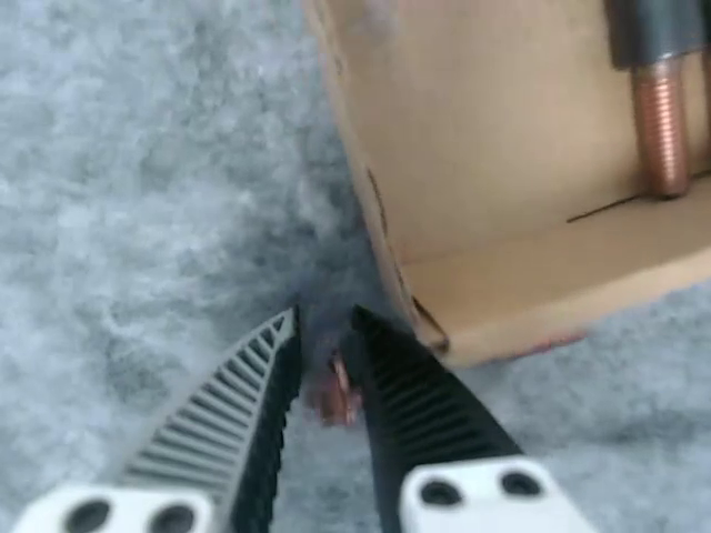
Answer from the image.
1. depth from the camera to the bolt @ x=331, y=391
From the viewpoint of this photo, the bolt @ x=331, y=391 is 12.8 cm away.
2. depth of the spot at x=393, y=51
From the viewpoint of this photo, the spot at x=393, y=51 is 12.1 cm away.
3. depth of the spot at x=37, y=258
From the viewpoint of this photo, the spot at x=37, y=258 is 12.0 cm away.
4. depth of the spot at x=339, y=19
From the viewpoint of this photo, the spot at x=339, y=19 is 11.9 cm away.
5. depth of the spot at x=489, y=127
From the viewpoint of this photo, the spot at x=489, y=127 is 12.6 cm away.
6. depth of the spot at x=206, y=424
From the viewpoint of this photo, the spot at x=206, y=424 is 8.9 cm away.
